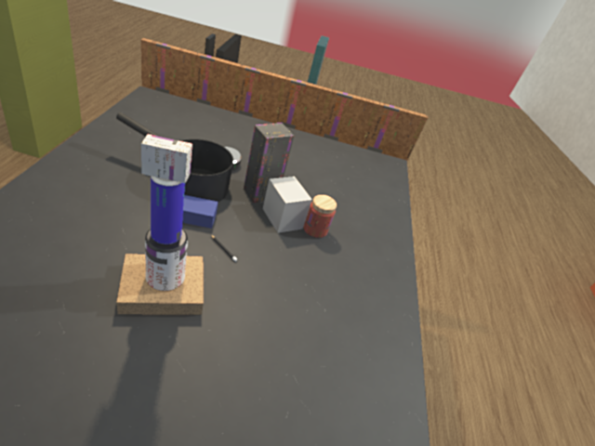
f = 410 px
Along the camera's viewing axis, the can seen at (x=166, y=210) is 0.64 m out.
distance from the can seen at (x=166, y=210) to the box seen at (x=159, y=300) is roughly 0.19 m
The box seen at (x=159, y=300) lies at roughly 0.73 m from the camera.
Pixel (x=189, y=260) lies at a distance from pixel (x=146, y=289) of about 0.11 m.
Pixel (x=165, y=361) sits 0.68 m from the camera.
